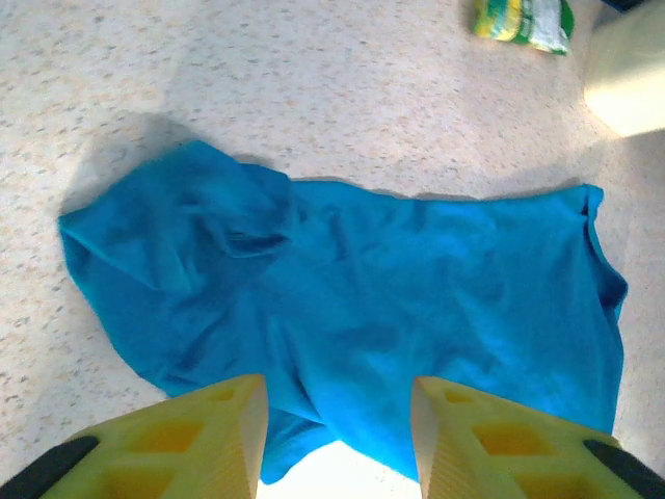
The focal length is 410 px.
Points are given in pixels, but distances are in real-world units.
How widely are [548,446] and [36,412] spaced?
253 mm

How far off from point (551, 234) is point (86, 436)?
47.5 cm

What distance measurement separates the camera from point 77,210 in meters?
0.23

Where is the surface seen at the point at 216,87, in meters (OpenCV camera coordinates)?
(-0.078, -0.109, 0.272)

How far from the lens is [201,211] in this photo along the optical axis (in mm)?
250

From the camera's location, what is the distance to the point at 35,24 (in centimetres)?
22.3

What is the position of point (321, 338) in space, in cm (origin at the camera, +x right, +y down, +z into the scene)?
(-0.8, 6.4, 28.9)

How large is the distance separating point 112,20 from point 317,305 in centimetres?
22.3

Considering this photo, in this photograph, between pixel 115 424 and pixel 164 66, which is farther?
pixel 164 66

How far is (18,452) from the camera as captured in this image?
0.694 ft

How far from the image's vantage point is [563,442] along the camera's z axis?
62 mm

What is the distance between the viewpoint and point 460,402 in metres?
0.08

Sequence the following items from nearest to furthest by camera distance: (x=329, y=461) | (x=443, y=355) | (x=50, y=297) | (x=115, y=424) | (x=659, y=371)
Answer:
(x=115, y=424) → (x=50, y=297) → (x=329, y=461) → (x=443, y=355) → (x=659, y=371)

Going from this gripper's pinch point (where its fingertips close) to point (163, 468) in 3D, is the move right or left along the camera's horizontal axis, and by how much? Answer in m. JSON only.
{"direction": "left", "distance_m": 0.026}

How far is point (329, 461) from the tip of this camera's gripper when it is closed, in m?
0.24

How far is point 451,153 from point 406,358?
19.4 centimetres

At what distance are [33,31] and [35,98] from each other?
3.7 cm

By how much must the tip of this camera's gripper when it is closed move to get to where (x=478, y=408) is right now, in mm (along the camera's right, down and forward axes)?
(25, -5, -20)

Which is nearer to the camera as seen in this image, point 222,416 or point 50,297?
point 222,416

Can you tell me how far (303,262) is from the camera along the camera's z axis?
11.51 inches

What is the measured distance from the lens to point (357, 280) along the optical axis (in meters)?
0.32

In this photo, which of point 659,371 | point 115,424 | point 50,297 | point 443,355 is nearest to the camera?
point 115,424

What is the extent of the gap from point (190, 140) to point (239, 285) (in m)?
0.10

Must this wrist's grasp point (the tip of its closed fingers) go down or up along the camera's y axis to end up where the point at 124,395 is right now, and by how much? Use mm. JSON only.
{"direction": "down", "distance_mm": 52}

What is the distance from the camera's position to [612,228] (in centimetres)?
52.3

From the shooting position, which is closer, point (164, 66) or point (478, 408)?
point (478, 408)

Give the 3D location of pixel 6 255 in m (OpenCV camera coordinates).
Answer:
(-0.173, 0.003, 0.212)
